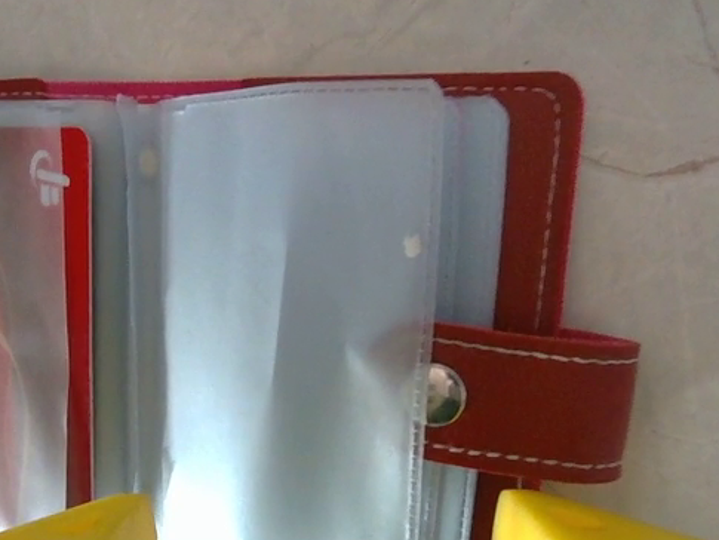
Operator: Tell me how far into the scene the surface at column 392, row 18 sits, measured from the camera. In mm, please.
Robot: 106
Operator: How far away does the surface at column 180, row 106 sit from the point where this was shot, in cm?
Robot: 11.0
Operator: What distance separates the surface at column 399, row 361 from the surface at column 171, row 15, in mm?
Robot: 81
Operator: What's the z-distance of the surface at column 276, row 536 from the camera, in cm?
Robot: 10.3
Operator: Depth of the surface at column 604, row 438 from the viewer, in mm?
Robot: 90
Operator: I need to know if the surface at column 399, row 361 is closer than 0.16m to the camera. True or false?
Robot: True
